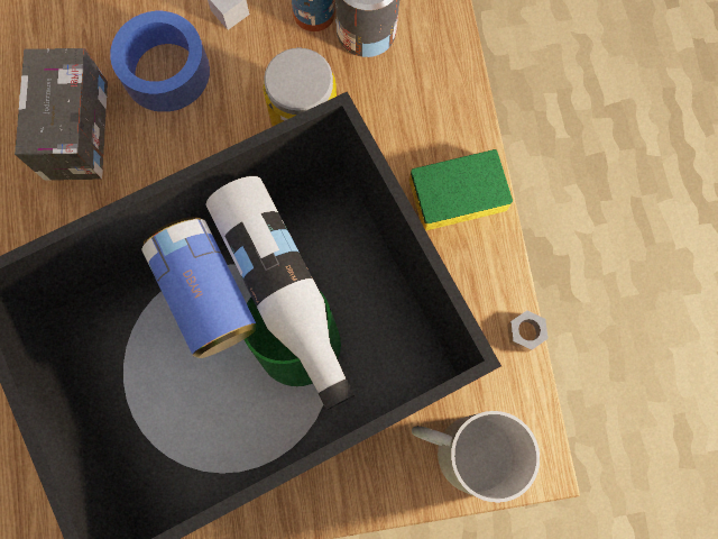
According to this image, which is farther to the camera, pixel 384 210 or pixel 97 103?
pixel 97 103

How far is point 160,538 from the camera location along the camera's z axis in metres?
0.625

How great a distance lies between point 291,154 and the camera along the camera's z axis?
2.508ft

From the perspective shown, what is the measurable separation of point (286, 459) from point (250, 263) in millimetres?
238

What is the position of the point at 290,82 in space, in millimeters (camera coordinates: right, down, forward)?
(-75, -202, 801)

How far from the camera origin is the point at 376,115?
2.948ft

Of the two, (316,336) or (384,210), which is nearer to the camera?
(316,336)

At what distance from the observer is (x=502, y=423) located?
2.548 feet

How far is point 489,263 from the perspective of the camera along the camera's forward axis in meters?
0.857

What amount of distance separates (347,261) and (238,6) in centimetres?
33.9

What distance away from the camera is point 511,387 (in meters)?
0.825

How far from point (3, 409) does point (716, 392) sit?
137.5cm

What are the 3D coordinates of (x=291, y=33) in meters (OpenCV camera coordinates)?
(-0.084, -0.294, 0.923)

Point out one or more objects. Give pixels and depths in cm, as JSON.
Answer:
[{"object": "nut", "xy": [537, 326], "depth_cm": 82.6}, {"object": "bottle", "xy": [278, 281], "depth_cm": 68.6}, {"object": "can", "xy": [198, 286], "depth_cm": 67.8}]

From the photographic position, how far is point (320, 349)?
688 mm

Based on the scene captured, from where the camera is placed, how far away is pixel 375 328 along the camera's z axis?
836mm

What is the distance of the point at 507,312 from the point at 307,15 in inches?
16.71

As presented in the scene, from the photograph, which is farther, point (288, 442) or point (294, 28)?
point (294, 28)
